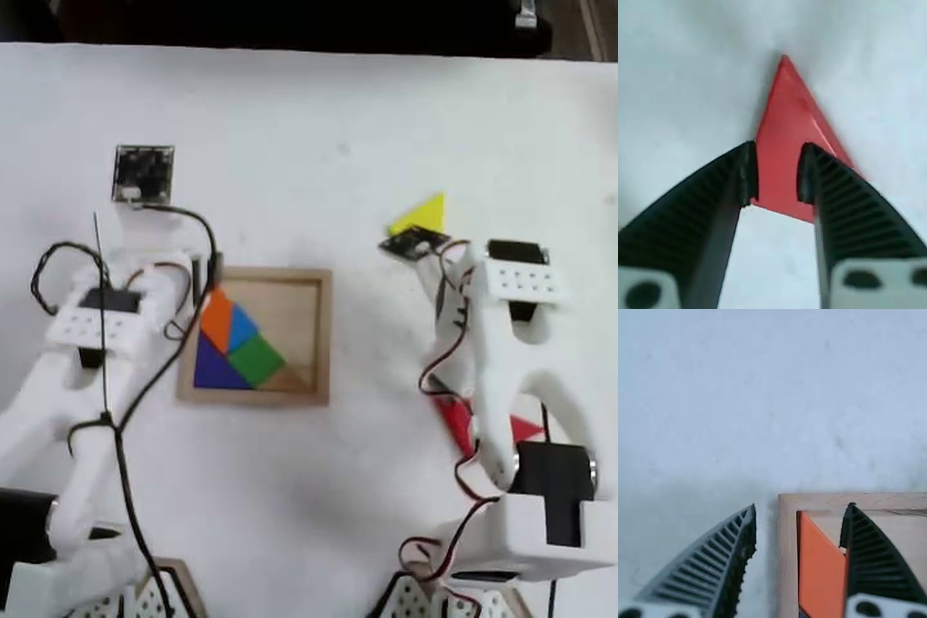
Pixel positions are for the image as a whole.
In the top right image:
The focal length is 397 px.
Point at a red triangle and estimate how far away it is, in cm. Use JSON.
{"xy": [790, 106], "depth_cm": 13.4}
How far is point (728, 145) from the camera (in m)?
0.157
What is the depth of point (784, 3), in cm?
12.2
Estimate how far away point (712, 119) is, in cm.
15.1
